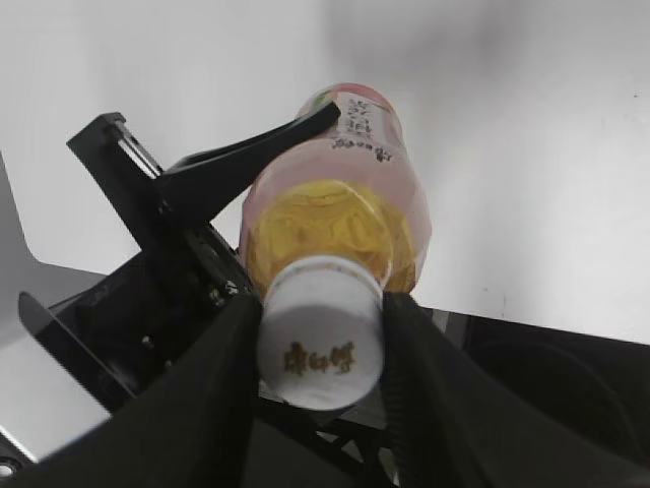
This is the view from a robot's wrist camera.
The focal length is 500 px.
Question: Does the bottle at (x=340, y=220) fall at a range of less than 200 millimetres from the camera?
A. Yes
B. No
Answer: A. Yes

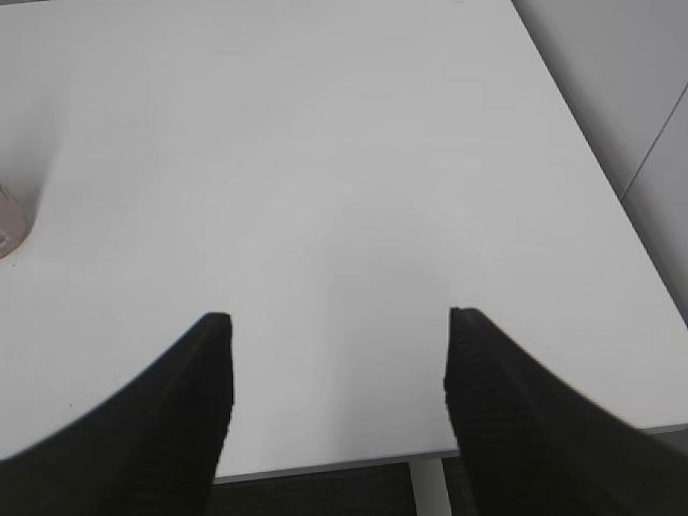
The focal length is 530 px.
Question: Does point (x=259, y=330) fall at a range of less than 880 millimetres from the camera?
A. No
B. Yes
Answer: B. Yes

